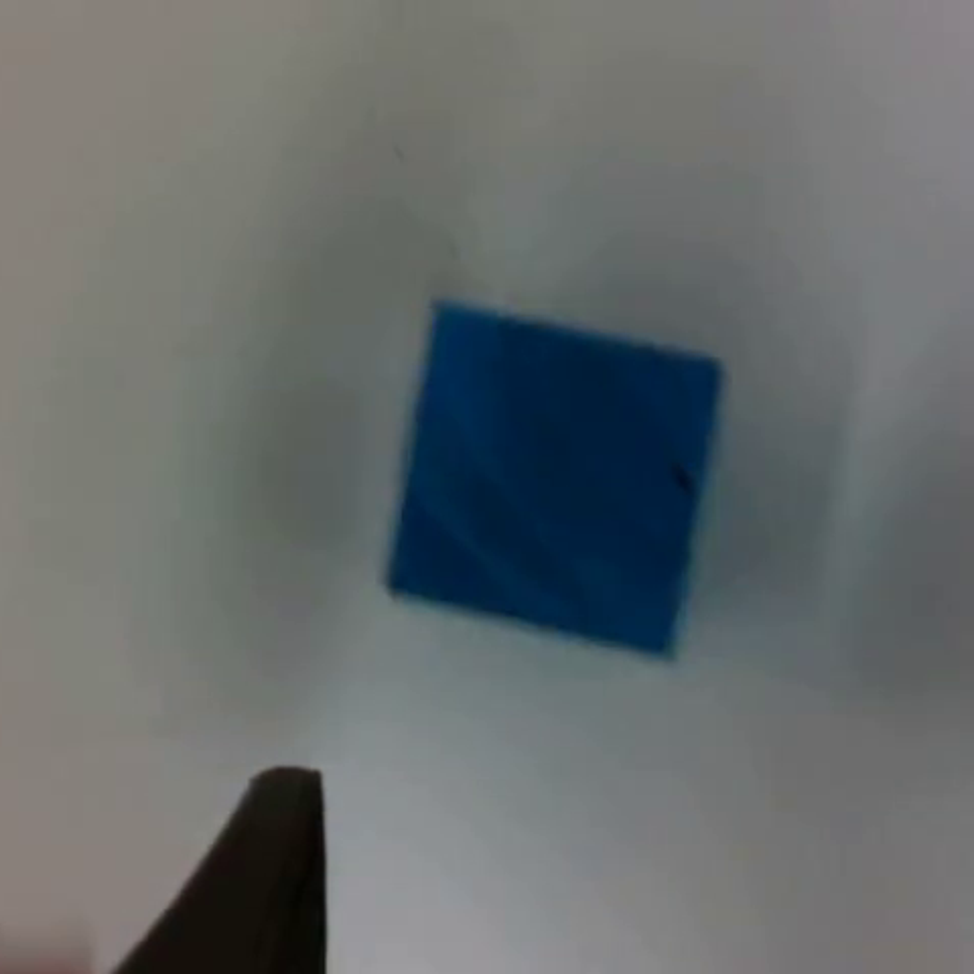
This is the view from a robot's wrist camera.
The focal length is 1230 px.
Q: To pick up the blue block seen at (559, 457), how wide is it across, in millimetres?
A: 48 mm
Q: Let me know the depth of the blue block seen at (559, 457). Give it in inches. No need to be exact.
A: 8 in
